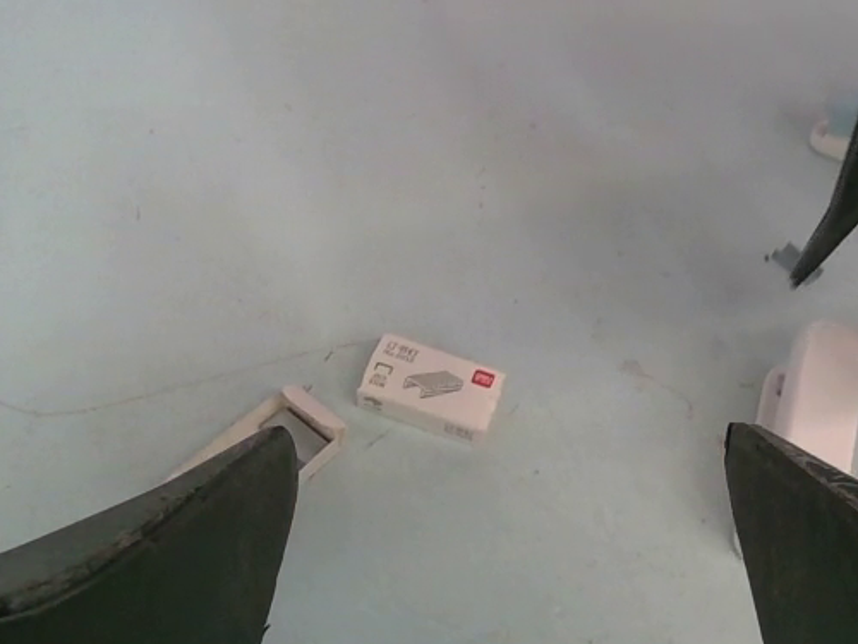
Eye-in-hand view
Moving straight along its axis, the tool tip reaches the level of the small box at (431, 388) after 3.8 inches.
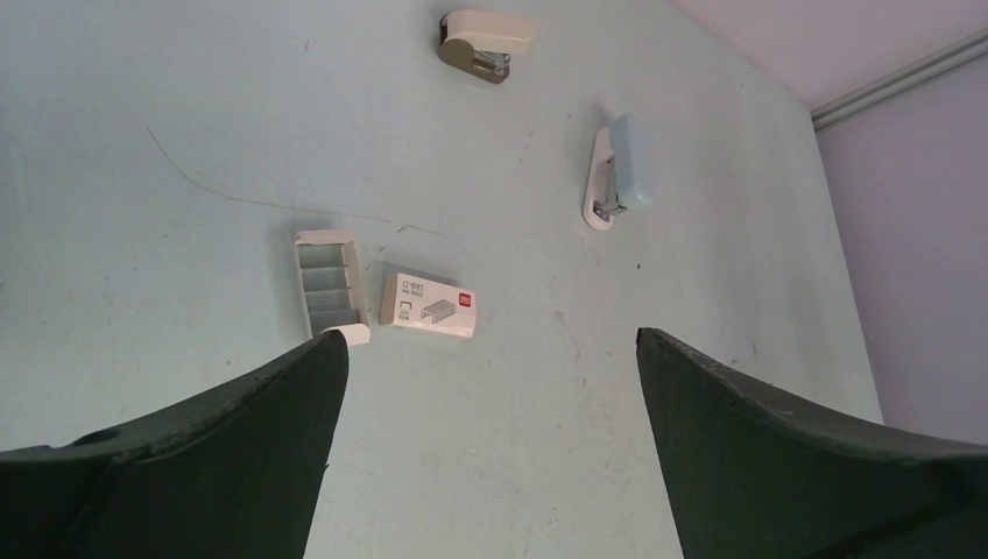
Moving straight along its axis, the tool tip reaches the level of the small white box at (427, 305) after 3.7 inches.
